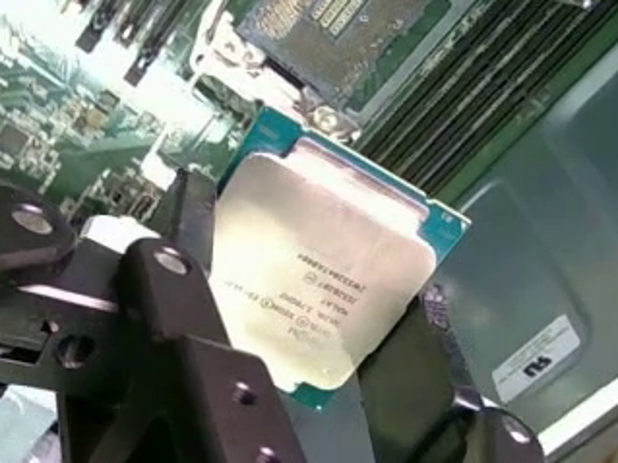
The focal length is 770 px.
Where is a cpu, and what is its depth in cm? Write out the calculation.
Position in the image: (326, 283)
Opposite edges: (215, 204), (398, 318)
Size in the image = sqrt((398 - 215)**2 + (318 - 204)**2) = 216 px
Actual size ~ 4.2 cm
Depth = focal length * actual size / size in the image = 770 * 4.2 / 216 = 15.0 cm
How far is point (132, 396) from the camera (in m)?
0.096
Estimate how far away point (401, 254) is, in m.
0.144
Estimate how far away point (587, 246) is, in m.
0.242
